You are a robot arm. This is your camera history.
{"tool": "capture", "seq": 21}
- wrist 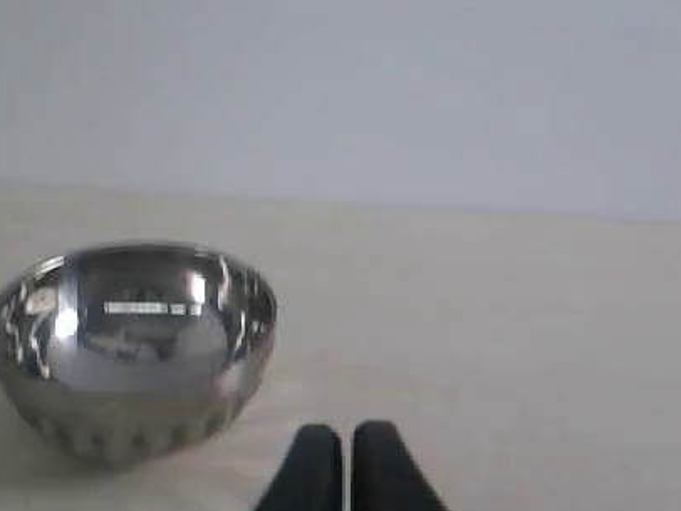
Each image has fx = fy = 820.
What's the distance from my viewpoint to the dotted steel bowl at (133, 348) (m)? 0.459 m
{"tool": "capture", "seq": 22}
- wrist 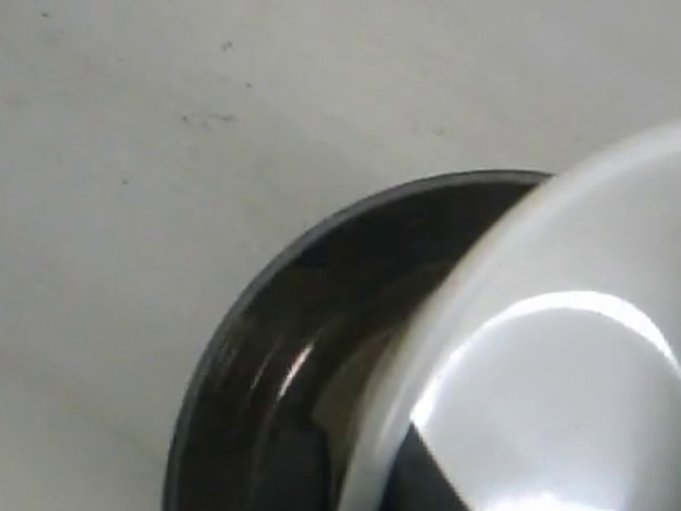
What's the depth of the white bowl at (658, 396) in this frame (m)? 0.155 m
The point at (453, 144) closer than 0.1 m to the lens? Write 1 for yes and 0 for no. 0
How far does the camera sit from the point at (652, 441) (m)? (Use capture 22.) 0.155 m
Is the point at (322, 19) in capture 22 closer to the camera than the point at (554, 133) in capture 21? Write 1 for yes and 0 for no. 1
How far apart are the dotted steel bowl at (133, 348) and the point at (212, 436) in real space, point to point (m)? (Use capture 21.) 0.092 m
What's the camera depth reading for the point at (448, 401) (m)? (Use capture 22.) 0.145 m
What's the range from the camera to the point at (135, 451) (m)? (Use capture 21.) 0.373 m
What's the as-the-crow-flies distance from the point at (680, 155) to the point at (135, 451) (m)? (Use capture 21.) 0.510 m
